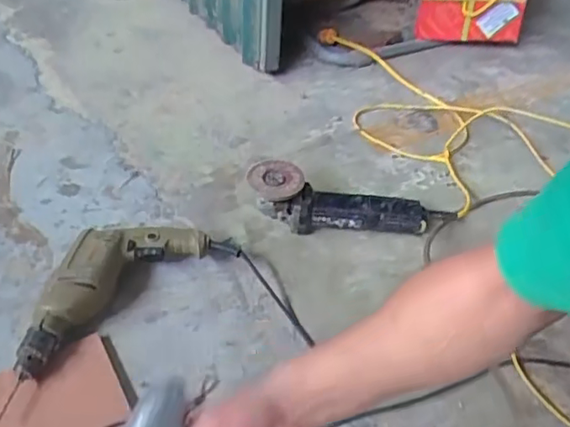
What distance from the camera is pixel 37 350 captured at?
2.348 ft

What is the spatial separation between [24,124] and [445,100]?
0.89m

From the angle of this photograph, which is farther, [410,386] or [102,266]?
[102,266]

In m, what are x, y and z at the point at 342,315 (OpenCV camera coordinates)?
(0.087, 0.154, 0.862)

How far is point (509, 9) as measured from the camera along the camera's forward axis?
4.239ft

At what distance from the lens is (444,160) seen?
1081 mm

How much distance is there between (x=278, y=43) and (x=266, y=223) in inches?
18.71

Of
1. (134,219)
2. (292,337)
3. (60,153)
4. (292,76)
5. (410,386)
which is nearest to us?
(410,386)

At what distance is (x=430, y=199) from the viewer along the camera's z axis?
1.00m

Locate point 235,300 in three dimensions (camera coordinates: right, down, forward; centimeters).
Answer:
(-7.2, 12.8, 84.1)

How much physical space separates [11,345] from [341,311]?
47.1 cm

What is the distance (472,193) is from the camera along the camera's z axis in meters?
1.01

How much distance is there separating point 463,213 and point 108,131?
714mm

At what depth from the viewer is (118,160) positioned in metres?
1.10

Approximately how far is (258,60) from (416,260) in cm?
63.5

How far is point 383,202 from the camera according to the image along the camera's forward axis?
887 millimetres

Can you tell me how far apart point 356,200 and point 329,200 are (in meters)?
0.04

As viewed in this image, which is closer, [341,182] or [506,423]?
[506,423]

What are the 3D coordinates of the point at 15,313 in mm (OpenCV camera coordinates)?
(-387, 144, 820)

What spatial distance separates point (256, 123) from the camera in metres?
1.21

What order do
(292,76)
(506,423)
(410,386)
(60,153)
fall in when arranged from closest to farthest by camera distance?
(410,386)
(506,423)
(60,153)
(292,76)

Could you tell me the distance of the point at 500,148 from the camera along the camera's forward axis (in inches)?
45.74
